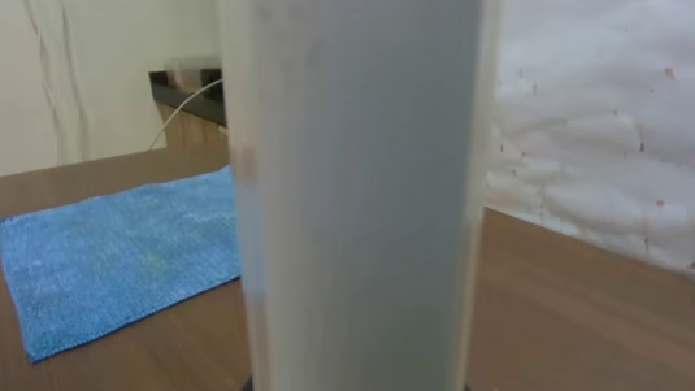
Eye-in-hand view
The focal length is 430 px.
As far as I can tell, the surface at column 518, row 26 is 47.0 cm from the camera.
The surface at column 16, row 365 appears at a camera distance of 29.4 cm.
The distance between the camera and the surface at column 11, row 369 comes out to 29.2 cm.
